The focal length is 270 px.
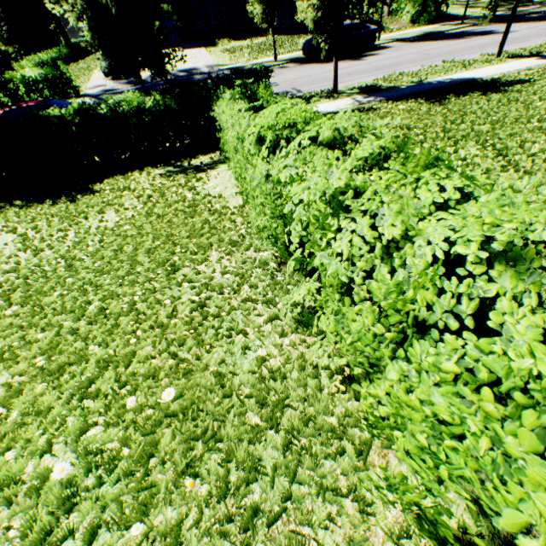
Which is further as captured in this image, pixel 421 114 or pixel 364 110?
pixel 364 110

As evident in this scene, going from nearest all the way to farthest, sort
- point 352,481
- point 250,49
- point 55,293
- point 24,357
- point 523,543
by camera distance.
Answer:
point 523,543, point 352,481, point 24,357, point 55,293, point 250,49

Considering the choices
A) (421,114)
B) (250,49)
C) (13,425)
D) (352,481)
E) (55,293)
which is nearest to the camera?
(352,481)

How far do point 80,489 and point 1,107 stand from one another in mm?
27892

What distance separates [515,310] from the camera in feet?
3.49

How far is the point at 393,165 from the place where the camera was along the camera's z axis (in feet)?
6.26

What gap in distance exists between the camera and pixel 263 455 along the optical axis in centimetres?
160

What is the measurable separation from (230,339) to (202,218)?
282cm

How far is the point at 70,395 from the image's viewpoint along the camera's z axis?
2.31 m

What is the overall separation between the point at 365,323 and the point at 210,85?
351 inches

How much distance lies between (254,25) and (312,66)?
1598 cm

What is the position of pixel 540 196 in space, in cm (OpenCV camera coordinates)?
(125, -36, 128)

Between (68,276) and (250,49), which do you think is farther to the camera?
(250,49)

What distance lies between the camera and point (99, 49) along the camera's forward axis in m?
7.86

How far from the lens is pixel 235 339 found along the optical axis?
2.62 m

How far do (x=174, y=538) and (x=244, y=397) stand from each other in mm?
802

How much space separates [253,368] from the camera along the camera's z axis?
2346mm

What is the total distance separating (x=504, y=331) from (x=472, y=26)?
30354 mm

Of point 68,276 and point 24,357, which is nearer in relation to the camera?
point 24,357

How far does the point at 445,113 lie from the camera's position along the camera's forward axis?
790 centimetres

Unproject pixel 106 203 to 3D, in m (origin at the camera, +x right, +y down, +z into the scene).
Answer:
(-3.71, -1.55, 6.07)

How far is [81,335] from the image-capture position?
288cm

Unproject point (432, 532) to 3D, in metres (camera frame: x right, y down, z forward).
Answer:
(0.74, 1.21, 1.27)
